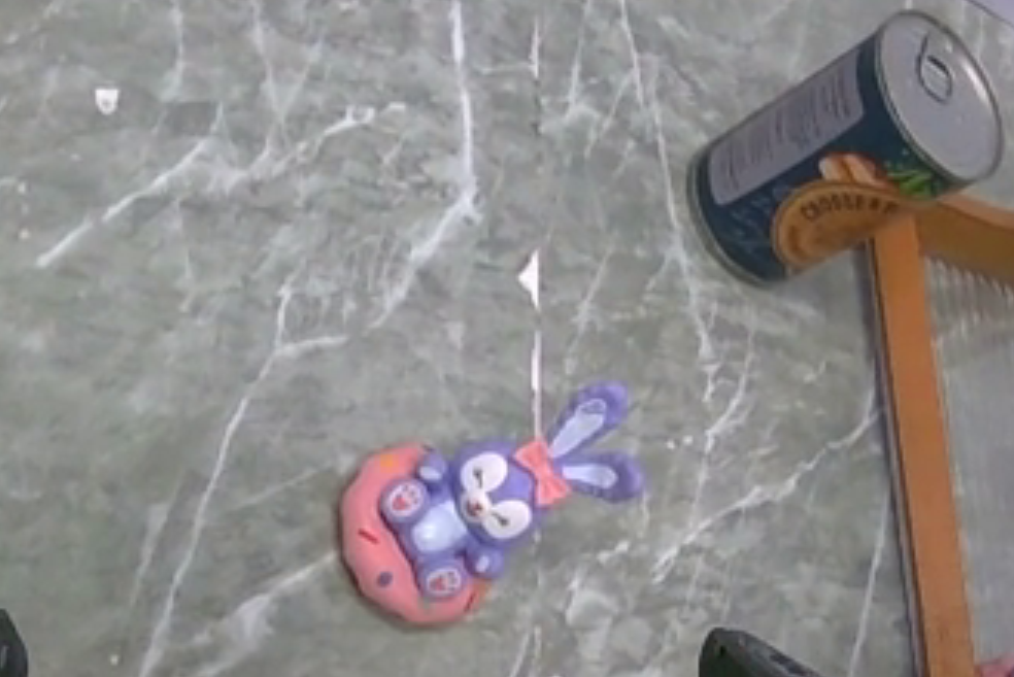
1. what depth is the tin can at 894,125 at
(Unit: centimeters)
45.6
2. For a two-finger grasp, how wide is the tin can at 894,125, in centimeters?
6.6
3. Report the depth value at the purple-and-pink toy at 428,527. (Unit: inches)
15.7
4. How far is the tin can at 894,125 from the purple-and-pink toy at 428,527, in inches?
9.5
